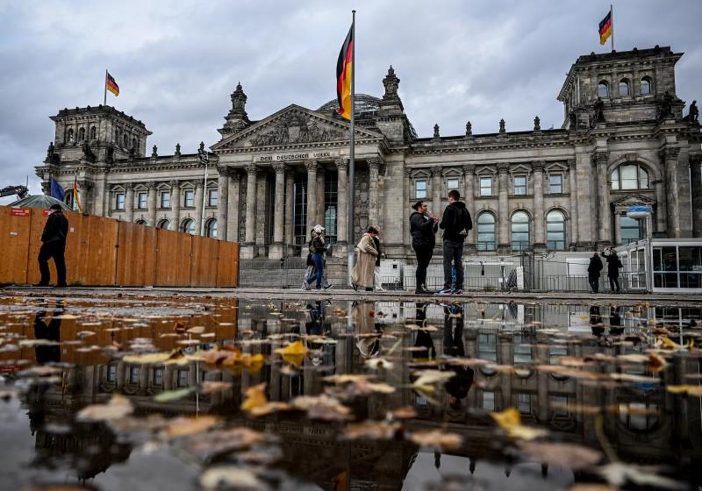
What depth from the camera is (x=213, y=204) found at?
48.0 metres

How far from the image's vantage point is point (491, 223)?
40.2 m

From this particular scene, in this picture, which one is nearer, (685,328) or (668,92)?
(685,328)

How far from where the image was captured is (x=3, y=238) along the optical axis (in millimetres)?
13867

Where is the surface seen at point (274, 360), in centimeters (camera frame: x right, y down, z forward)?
(-38, 57, 224)

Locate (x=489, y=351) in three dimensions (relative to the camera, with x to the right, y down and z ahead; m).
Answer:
(0.81, 0.62, 2.68)

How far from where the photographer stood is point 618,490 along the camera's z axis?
0.87 meters

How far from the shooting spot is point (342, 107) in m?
19.0

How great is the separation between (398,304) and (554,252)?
106 ft

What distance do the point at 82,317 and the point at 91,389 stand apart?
3145 millimetres

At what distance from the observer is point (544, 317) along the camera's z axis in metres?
5.31

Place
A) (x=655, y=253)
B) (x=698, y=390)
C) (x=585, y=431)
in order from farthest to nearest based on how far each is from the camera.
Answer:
(x=655, y=253)
(x=698, y=390)
(x=585, y=431)

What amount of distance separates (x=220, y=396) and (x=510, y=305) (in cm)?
714

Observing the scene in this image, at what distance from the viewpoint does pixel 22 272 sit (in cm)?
1399

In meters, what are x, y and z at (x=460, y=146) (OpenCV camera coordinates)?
(9.71, -8.82, 40.72)

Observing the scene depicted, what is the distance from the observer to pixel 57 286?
12.0 metres

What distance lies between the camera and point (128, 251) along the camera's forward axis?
16.8 meters

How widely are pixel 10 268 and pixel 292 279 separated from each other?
2033 cm

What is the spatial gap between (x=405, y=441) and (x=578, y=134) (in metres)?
42.4

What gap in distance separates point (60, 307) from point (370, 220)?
33.8 m

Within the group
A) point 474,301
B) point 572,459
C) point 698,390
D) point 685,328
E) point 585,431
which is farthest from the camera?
point 474,301

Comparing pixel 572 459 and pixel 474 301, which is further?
pixel 474 301

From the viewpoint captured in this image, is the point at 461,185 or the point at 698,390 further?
the point at 461,185
